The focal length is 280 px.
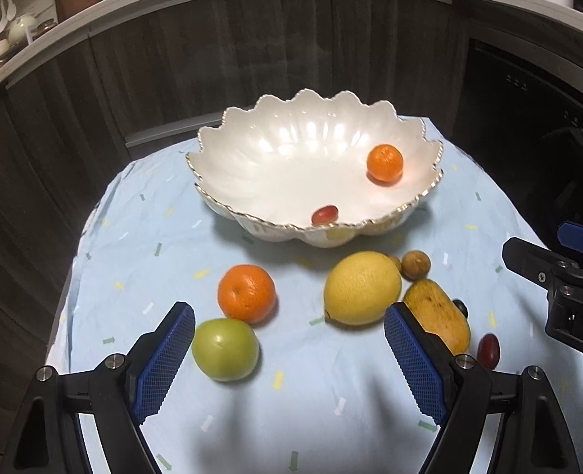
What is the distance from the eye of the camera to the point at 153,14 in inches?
16.05

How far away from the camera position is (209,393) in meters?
0.175

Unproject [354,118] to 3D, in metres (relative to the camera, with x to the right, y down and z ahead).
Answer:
(0.091, -0.170, 0.367)

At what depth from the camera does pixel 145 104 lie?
571 mm

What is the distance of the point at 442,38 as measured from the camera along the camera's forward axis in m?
0.533

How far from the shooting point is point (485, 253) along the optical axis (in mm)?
236

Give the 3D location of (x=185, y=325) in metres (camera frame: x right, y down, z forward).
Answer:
(-0.042, 0.036, 0.102)

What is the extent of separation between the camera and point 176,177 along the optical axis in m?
0.359

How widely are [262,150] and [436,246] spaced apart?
0.255 m

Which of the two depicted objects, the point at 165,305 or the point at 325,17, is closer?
the point at 165,305

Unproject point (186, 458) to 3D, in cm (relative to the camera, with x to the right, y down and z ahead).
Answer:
(-7.3, 15.6, 13.8)

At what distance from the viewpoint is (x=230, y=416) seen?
0.163 m

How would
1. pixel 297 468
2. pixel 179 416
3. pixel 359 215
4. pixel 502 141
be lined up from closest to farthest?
pixel 297 468, pixel 179 416, pixel 359 215, pixel 502 141

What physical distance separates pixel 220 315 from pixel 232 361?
64 mm

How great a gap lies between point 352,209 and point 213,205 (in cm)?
14.5

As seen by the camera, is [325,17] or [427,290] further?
[325,17]

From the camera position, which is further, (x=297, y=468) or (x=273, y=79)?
(x=273, y=79)

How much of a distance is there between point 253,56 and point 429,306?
62.6cm

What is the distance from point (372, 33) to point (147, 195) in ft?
2.059

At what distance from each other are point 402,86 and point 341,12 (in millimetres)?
271

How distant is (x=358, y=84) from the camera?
0.632 m

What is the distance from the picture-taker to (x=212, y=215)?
303 millimetres

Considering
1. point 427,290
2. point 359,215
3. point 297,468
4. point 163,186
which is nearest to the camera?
point 297,468
